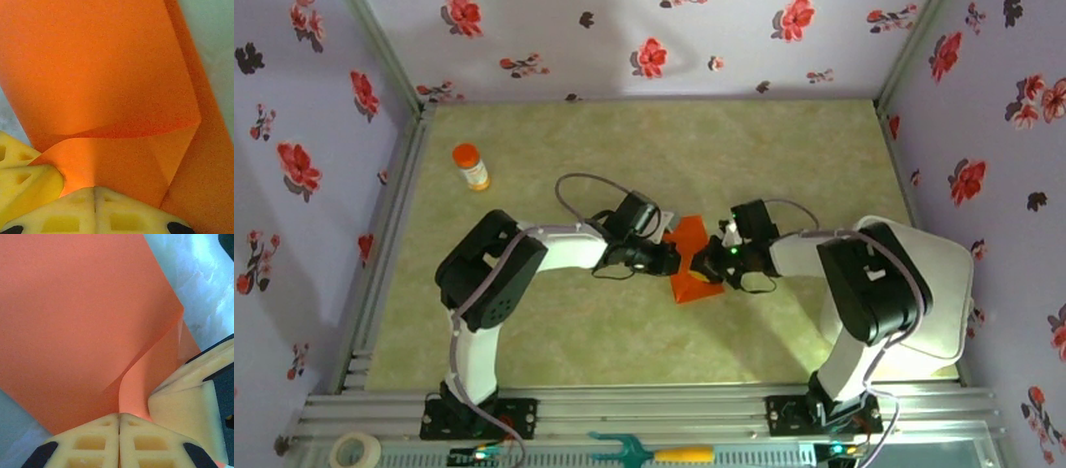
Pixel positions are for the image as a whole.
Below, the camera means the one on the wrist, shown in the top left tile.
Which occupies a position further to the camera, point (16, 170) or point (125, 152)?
point (16, 170)

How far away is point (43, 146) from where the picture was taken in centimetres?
11.5

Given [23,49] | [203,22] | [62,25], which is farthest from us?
[23,49]

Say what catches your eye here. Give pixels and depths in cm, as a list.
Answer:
- paper [76,52]: 7.0 cm

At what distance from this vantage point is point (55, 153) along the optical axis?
0.098 meters

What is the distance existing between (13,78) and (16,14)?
0.033 metres

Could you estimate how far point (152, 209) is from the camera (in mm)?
74

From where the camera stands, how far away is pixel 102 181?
8.9 cm

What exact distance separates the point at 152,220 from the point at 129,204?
0.034 feet

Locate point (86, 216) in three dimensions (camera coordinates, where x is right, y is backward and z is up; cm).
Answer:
(-0.9, -6.9, -2.9)

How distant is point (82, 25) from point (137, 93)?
2.5 centimetres

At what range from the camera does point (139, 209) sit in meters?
0.074

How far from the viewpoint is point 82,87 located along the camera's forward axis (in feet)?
0.247

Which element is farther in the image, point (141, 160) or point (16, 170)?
point (16, 170)

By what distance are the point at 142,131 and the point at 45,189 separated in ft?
0.181

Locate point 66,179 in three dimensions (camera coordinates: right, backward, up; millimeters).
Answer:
(-22, -104, -28)

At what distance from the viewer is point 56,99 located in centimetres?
8.9

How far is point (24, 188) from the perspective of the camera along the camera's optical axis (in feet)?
0.292
